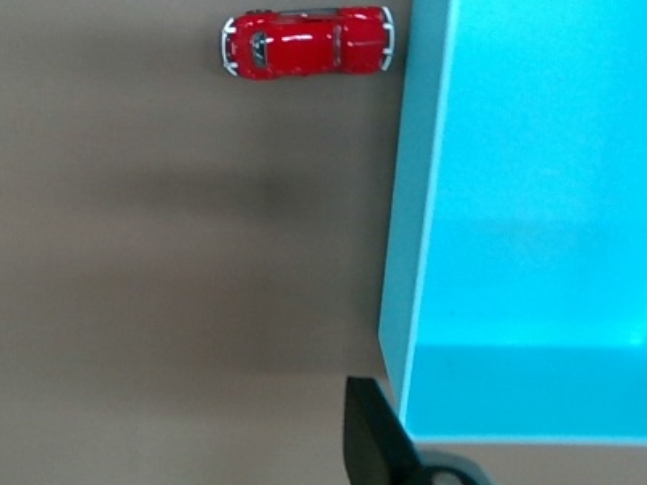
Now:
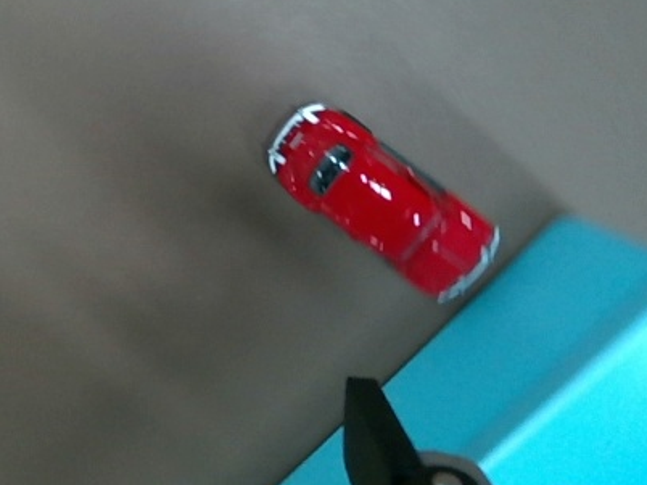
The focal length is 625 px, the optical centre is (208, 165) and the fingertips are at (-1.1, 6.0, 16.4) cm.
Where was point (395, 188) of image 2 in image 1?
[305, 30]
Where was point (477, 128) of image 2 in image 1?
out of view
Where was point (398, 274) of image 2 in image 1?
[349, 74]
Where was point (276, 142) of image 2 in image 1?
[224, 58]
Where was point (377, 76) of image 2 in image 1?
out of view
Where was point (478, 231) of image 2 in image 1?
[373, 16]
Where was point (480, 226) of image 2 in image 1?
[372, 12]
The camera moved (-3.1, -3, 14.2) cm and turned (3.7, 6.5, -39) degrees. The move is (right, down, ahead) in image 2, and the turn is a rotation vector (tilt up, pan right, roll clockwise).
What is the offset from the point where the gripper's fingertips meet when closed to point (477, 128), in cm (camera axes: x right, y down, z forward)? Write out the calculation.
Match in image 1: out of view, so can't triangulate
Depth ~ 29.6 cm
Right of the camera = (x - centre x) * depth / focal length = (477 - 208) * 29.6 / 625 = 12.7 cm
Down from the camera = (y - centre y) * depth / focal length = (128 - 165) * 29.6 / 625 = -1.8 cm
Offset = (right, down, depth) - fingertips = (12.7, -1.8, 29.6) - (-1.1, 6.0, 16.4) = (13.8, -7.8, 13.2) cm
Between the fingers? no
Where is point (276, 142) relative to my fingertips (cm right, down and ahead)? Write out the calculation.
Match in image 1: (224, 58)
Lens distortion: small
Corrected for the turn = (224, 58) rotated by (-3.7, -6.5, 39) degrees = (209, 107)
Parallax in x = 209 - 276 = -67 px
Pixels from centre = 209 - 208 = 1 px
Depth = (focal length * move right - pixels from centre * move ahead) / parallax = (625 * (-3.1) - 1 * 14.2) / (-67) = (-1937.5 - 14.2) / (-67) = -1951.7 / (-67) = 29.1 cm
Right of the camera = (x - centre x) * depth / focal length = (276 - 208) * 29.1 / 625 = 3.2 cm
Down from the camera = (y - centre y) * depth / focal length = (142 - 165) * 29.1 / 625 = -1.1 cm
Offset = (right, down, depth) - fingertips = (3.2, -1.1, 29.1) - (-1.1, 6.0, 16.4) = (4.3, -7.1, 12.7) cm
Between the fingers? no
